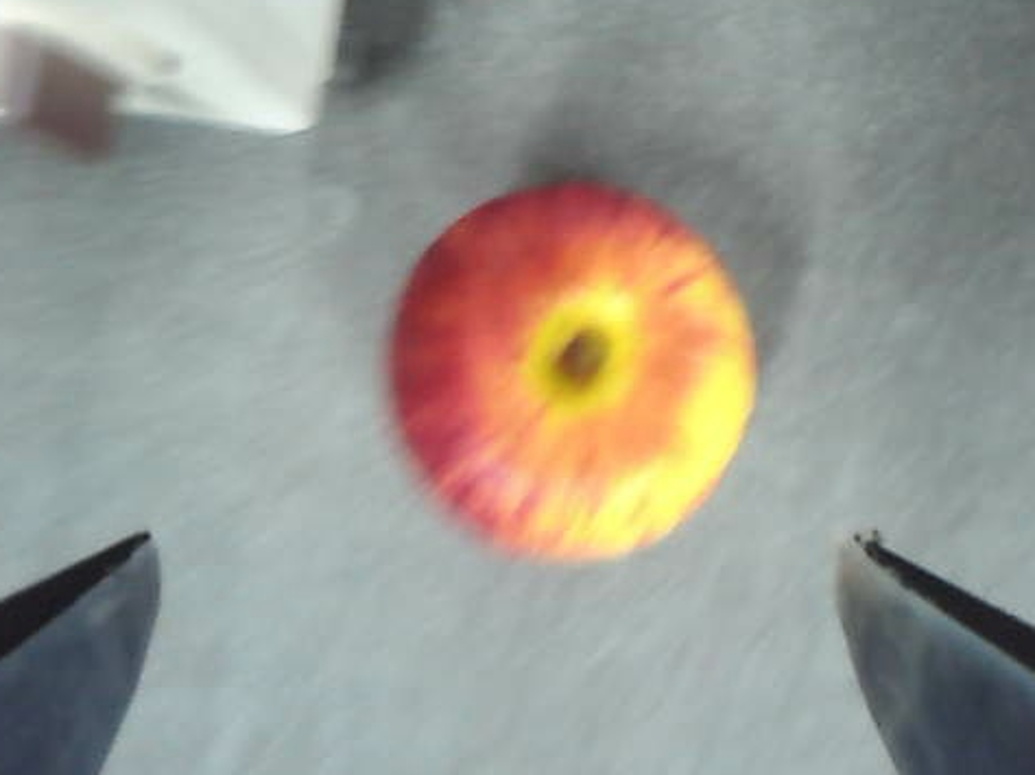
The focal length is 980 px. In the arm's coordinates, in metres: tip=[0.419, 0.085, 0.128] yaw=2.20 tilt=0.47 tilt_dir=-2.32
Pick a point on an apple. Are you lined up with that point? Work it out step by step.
Apple: pixel (573, 350)
Going straight down, the gripper lands at: (534, 532)
Offset right in the picture ≈ 0.007 m
Offset up in the picture ≈ 0.035 m
Picture right, in the arm's axes = (cos(yaw), sin(yaw)) = (cos(2.20), sin(2.20)) = (-0.589, 0.808)
Picture up, in the arm's axes = (-sin(yaw), cos(yaw)) = (-0.808, -0.589)
Move = offset right · picture right + offset up · picture up = 0.007 · (-0.589, 0.808) + 0.035 · (-0.808, -0.589) = (-0.032, -0.015) m
Target = tip + move = (0.419, 0.085) + (-0.032, -0.015) = (0.387, 0.070) m
Length of the move = √((-0.032)² + (-0.015)²) = 0.035 m
Lined up (within 0.02 m)? 0.035 ≥ 0.02, so no
